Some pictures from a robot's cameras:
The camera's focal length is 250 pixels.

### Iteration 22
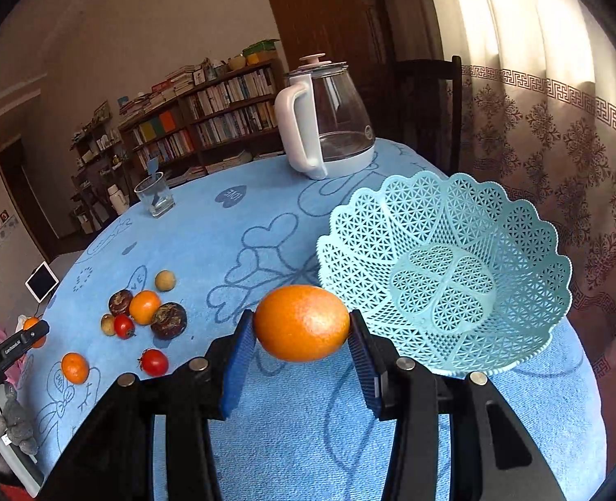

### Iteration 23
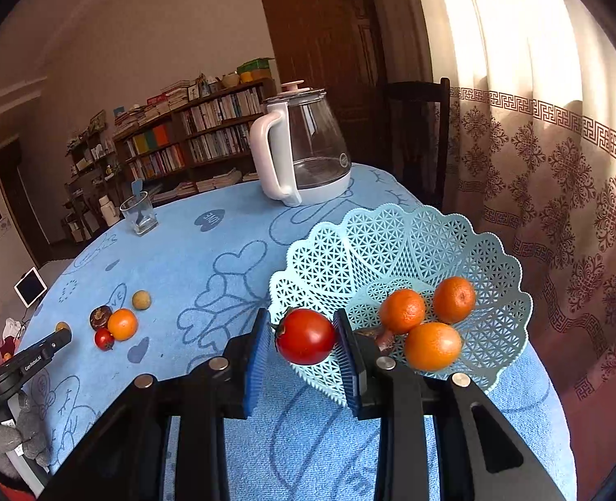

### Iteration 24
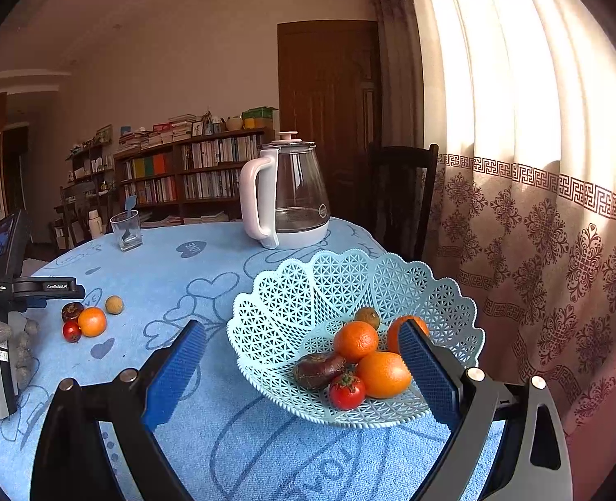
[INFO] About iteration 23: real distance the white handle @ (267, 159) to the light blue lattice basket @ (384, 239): 19 centimeters

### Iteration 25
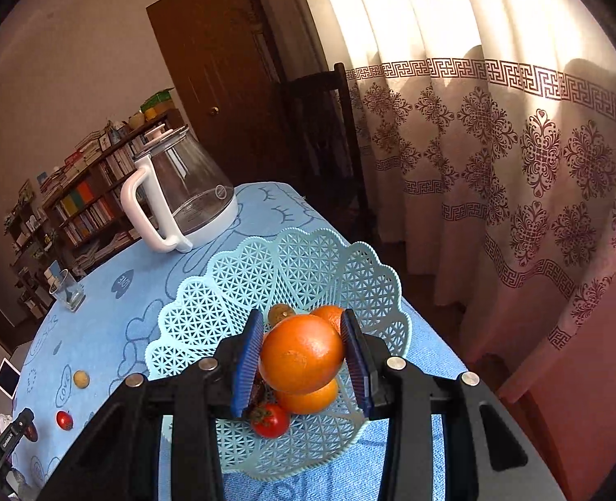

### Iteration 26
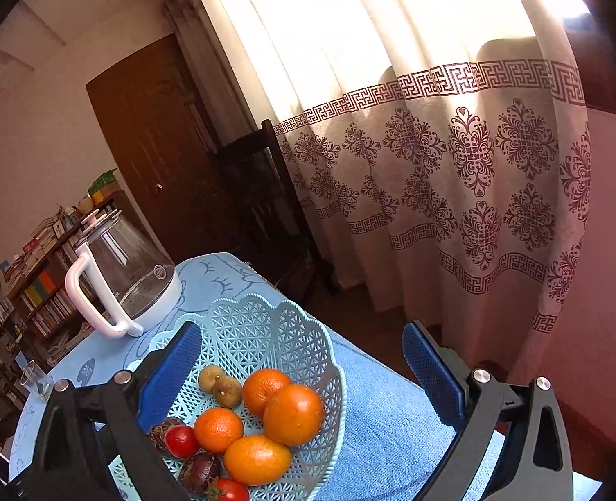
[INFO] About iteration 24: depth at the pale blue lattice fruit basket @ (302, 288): 28 centimeters

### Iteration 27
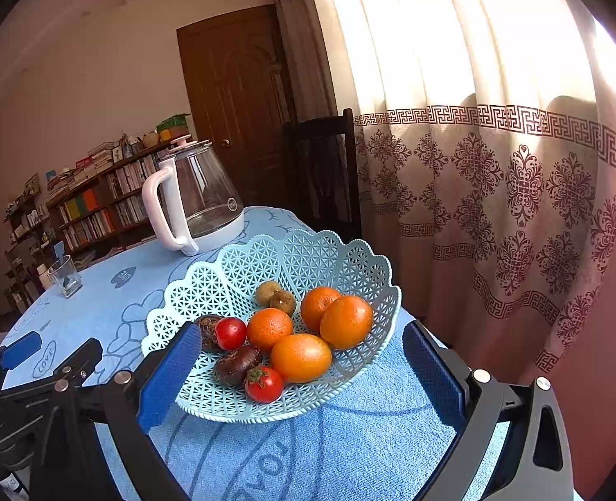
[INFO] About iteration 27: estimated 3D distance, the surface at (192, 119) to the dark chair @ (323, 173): 124 centimeters
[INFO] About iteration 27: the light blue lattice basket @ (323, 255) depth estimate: 27 centimeters
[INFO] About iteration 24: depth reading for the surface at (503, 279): 56 centimeters
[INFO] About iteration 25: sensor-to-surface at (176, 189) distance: 35 centimeters
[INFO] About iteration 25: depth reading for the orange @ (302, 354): 9 centimeters
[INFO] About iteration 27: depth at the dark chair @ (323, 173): 121 centimeters
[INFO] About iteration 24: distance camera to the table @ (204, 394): 17 centimeters
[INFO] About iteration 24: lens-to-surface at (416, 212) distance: 121 centimeters
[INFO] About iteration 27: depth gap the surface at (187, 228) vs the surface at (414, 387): 24 centimeters
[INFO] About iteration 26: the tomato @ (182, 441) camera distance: 13 centimeters
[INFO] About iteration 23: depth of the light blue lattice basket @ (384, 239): 27 centimeters
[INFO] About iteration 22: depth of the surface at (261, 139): 184 centimeters
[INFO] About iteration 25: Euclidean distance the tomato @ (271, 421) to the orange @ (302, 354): 8 centimeters
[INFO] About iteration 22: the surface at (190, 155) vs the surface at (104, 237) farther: The surface at (190, 155)
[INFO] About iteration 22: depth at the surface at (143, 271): 32 centimeters
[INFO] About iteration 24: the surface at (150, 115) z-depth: 179 centimeters
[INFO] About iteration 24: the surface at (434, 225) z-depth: 108 centimeters
